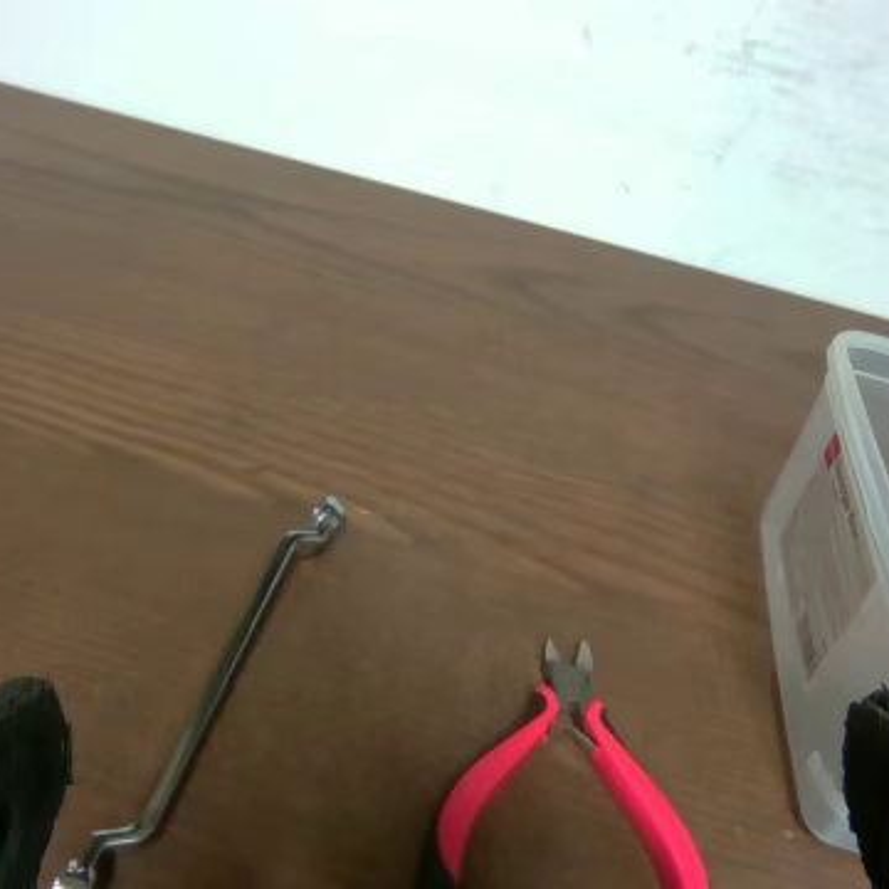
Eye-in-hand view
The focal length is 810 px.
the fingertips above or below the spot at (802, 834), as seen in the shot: above
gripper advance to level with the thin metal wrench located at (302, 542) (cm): 19.5
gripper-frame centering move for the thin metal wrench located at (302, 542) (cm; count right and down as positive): (-6.1, 10.0)
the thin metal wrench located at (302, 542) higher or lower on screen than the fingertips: higher
